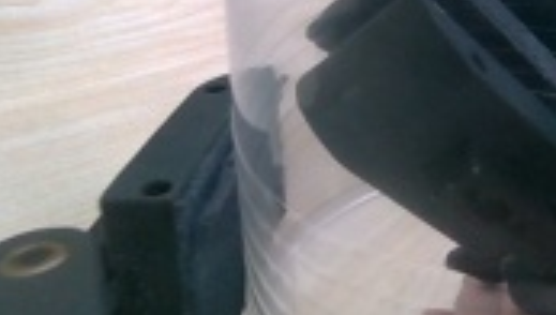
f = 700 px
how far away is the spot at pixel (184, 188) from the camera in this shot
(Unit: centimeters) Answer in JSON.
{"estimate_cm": 7.6}
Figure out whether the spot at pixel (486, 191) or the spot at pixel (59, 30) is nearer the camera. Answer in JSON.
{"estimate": "spot at pixel (486, 191)"}
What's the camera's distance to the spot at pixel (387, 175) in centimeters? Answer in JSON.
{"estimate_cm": 6.8}
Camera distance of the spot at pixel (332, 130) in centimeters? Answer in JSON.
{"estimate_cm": 6.9}
